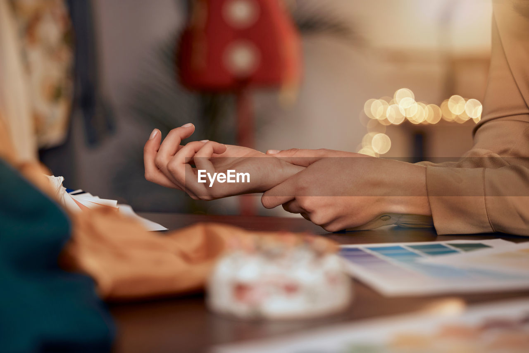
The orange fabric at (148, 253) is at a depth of 29.5 in.
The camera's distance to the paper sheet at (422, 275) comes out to 32.0 in.
